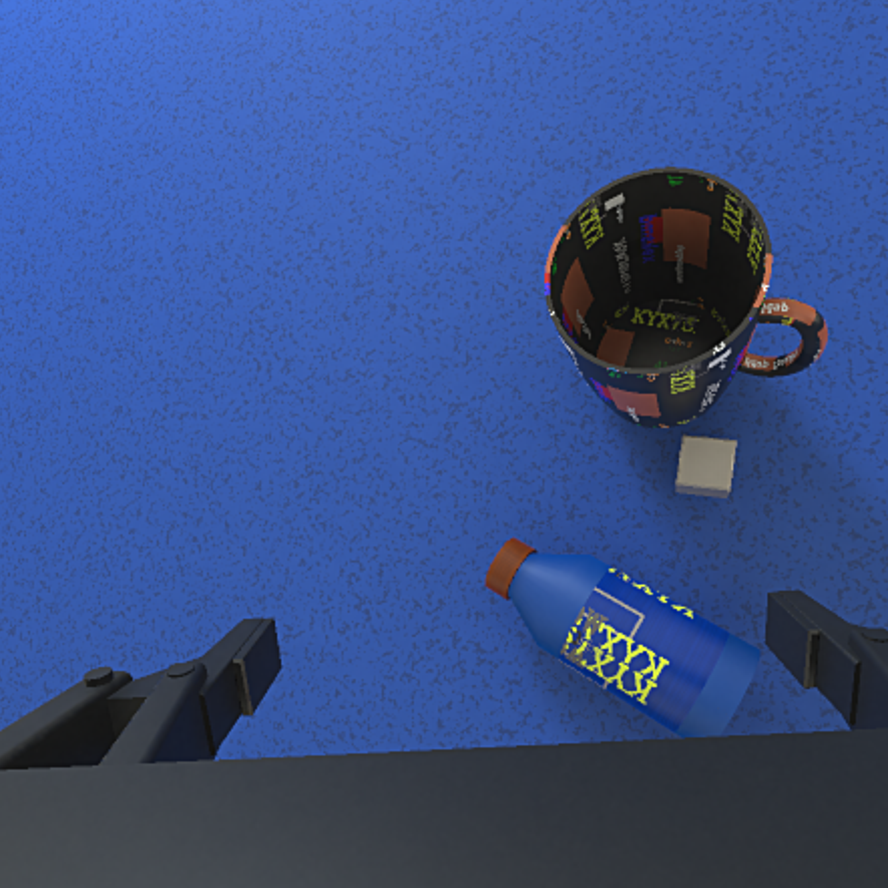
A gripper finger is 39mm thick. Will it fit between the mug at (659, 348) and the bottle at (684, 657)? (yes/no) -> Yes
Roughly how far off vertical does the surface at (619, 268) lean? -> 4 degrees
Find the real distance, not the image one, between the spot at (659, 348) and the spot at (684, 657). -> 168mm
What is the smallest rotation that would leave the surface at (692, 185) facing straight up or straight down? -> 89 degrees
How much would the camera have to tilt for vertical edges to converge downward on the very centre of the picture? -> 25 degrees
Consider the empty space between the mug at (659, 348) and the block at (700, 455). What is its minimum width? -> 9mm
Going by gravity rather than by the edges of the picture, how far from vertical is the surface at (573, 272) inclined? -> 1 degree
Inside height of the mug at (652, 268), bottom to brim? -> 101mm
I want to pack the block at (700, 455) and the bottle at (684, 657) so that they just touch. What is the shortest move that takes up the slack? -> 51mm
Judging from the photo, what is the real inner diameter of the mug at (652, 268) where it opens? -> 83mm
